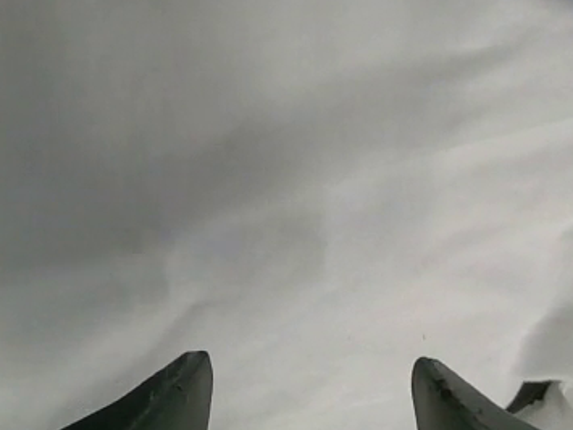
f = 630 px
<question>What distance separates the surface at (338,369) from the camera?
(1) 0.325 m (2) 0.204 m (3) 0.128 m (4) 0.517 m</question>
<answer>2</answer>
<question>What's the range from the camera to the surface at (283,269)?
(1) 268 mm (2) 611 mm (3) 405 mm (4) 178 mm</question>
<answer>4</answer>
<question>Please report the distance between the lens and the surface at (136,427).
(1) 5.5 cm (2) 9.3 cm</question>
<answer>2</answer>
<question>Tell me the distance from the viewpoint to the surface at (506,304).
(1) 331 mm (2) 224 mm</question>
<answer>2</answer>
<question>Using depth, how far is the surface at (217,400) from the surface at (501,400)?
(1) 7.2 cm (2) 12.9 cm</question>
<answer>2</answer>
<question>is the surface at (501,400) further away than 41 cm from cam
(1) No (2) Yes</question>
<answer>1</answer>
